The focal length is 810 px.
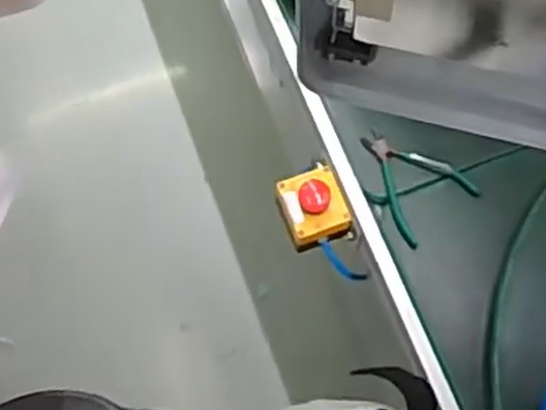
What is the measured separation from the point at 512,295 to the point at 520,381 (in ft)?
0.31

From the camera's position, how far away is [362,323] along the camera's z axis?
58.41 inches

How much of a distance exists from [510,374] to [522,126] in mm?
471

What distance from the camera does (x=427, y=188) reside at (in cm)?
94.7

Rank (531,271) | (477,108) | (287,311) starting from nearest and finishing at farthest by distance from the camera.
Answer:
1. (477,108)
2. (531,271)
3. (287,311)

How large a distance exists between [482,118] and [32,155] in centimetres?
116.9

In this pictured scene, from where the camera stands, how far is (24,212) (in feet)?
4.91

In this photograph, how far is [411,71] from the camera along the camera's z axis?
1.577 feet

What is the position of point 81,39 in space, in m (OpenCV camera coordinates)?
(-0.366, -0.317, 1.564)

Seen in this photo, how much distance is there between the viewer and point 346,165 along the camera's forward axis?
974 millimetres

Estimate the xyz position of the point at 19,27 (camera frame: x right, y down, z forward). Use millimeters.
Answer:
(-467, -329, 1513)

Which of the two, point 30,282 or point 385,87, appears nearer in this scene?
point 385,87

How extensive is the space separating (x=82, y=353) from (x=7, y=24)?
2.009 ft

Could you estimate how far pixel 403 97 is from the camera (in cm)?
48.5

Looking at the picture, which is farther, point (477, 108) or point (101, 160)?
point (101, 160)

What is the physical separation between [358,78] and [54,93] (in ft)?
3.80

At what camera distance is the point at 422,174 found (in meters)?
0.95

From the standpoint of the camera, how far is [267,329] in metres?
1.48

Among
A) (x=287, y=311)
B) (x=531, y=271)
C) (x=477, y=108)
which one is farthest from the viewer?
(x=287, y=311)

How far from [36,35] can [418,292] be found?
3.154ft

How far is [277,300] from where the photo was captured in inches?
58.78

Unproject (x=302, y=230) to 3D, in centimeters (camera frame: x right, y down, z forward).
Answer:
(3.5, 2.9, 95.4)
